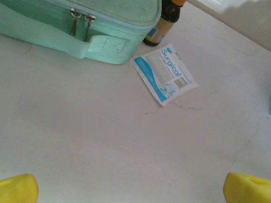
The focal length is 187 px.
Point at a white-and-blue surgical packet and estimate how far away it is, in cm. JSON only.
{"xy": [164, 73], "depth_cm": 32.5}
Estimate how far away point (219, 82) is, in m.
0.382
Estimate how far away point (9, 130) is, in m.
0.210
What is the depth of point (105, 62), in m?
0.287
